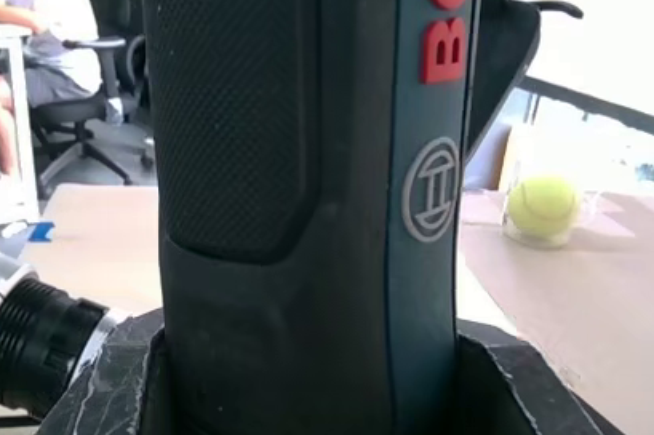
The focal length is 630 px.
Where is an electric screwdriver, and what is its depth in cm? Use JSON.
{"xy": [312, 3], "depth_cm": 5.7}
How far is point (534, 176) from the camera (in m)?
0.60
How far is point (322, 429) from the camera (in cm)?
7.1
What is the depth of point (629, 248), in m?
0.61
